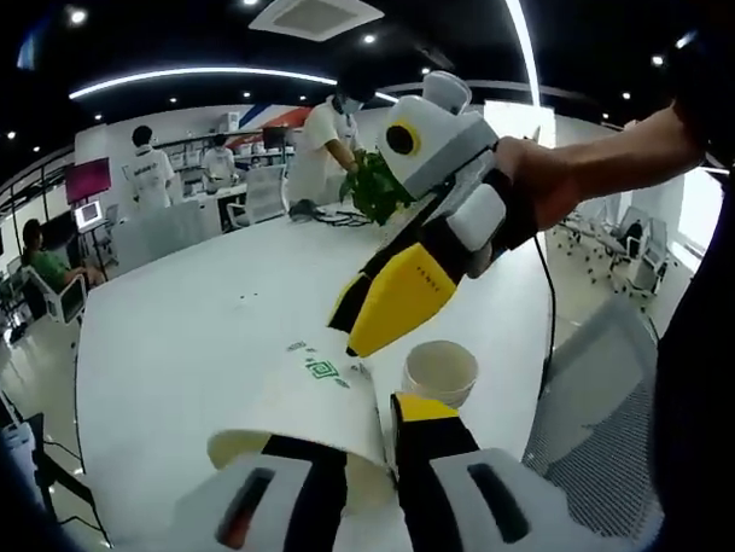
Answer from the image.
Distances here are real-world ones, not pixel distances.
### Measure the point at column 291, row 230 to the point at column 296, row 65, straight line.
4076 mm

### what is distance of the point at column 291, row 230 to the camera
1012 mm

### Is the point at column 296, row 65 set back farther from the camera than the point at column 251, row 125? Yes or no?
no

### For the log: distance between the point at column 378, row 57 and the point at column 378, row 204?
4199 mm

